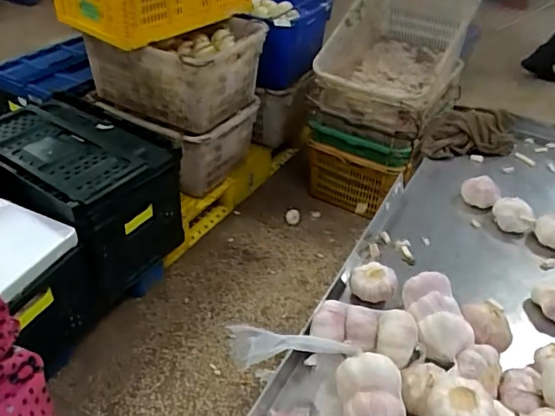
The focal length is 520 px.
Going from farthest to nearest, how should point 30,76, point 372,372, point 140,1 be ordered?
1. point 30,76
2. point 140,1
3. point 372,372

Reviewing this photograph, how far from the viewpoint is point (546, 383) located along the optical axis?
0.551 metres

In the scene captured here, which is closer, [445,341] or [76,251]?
[445,341]

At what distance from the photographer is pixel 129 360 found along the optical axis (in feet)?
5.262

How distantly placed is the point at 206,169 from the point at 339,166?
0.545 meters

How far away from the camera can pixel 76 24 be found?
1.673 m

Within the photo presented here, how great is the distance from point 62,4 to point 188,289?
107.3cm

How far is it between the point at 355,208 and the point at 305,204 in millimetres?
247

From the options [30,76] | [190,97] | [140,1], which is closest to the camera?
[140,1]

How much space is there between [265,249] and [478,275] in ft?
4.267

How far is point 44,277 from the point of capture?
1240mm

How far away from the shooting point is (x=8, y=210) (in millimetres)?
1345

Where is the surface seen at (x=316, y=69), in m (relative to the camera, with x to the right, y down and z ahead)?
(0.142, -0.506, 1.907)

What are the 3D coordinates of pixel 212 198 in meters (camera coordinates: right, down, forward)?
(-0.255, -0.035, 1.998)

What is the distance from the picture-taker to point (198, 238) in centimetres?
202.3

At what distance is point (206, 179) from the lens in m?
1.939

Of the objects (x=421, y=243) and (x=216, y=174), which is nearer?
(x=421, y=243)

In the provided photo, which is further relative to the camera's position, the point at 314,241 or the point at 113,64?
the point at 314,241

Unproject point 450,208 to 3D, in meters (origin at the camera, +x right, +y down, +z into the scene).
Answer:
(0.291, 0.001, 0.896)

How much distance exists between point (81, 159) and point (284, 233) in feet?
2.943

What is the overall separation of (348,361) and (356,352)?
0.063 feet

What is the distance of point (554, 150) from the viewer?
41.13 inches

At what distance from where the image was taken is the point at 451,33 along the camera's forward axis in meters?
2.053
